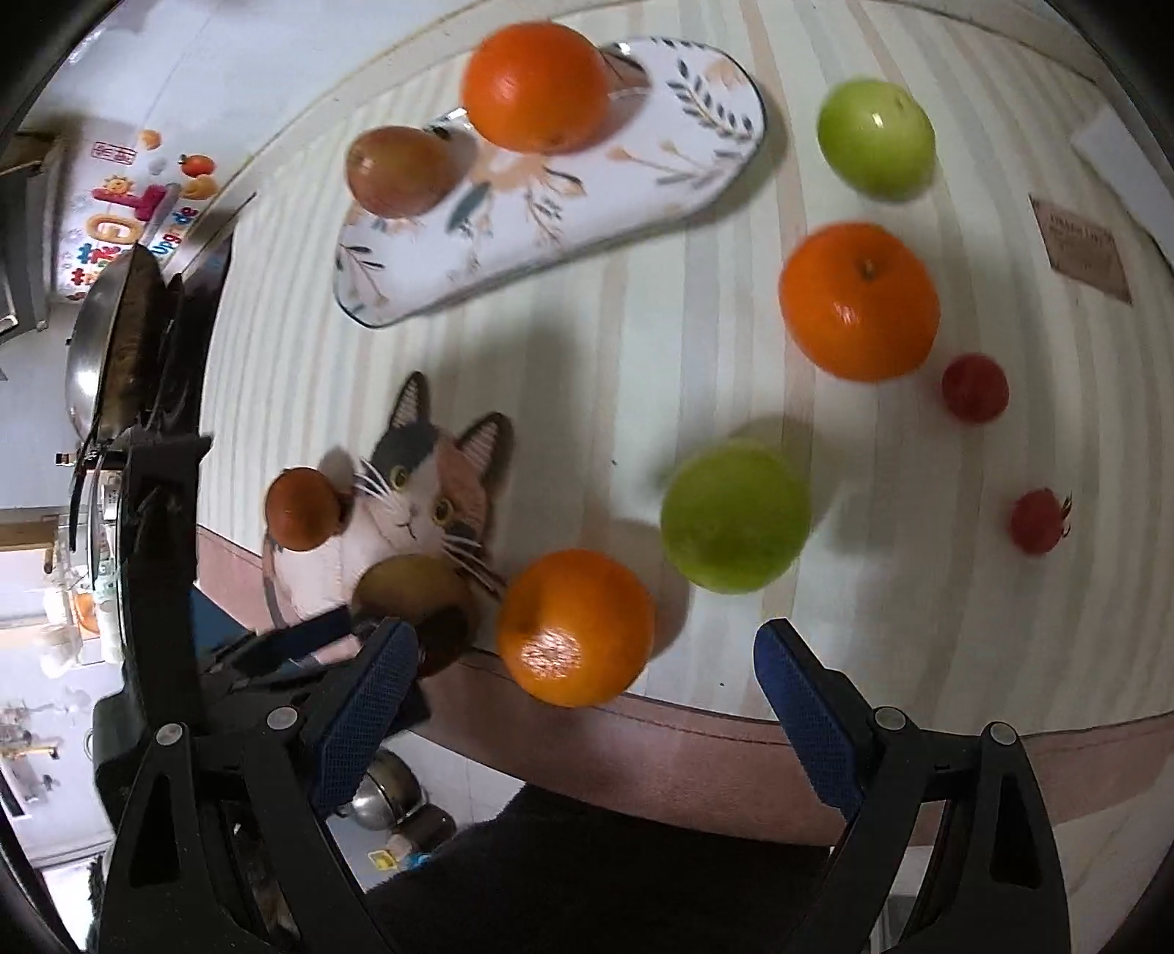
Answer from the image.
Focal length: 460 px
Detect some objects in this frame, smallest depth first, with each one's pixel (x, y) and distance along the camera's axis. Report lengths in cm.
1. orange fruit: [853, 298]; 12.1 cm
2. green apple: [735, 515]; 13.1 cm
3. orange fruit: [575, 628]; 16.0 cm
4. white floral tray: [686, 119]; 17.1 cm
5. brown round fruit: [392, 172]; 19.3 cm
6. brown round fruit: [303, 510]; 24.3 cm
7. cat-shaped plate: [425, 489]; 24.7 cm
8. metal pot: [388, 792]; 131.0 cm

